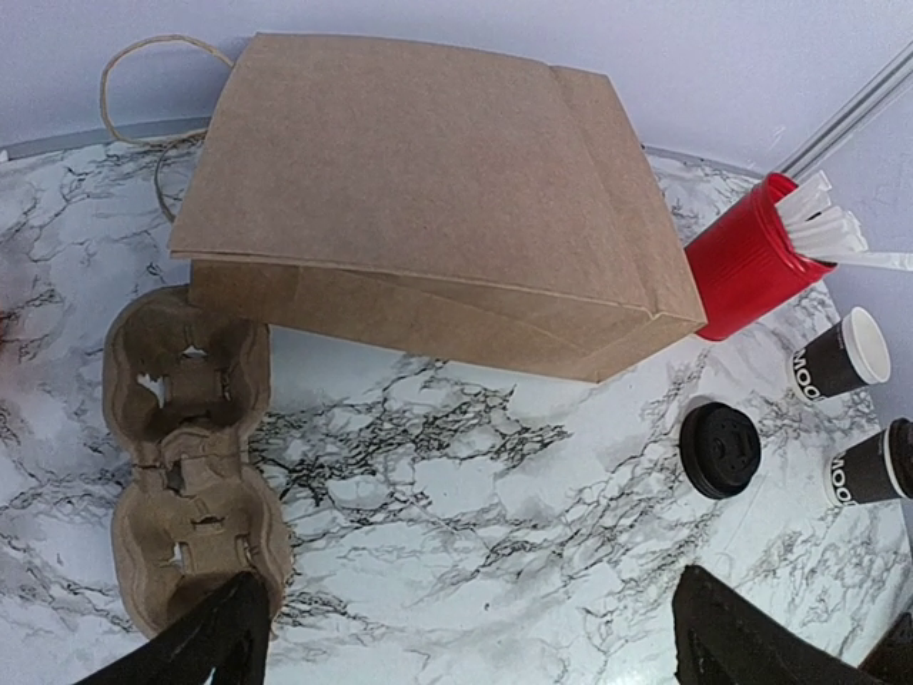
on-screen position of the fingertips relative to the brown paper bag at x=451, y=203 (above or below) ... below
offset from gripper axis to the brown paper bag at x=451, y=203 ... 1 cm to the left, 6 cm up
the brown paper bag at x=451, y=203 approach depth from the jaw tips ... 18 cm
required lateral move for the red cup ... right
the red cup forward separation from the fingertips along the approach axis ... 30 cm
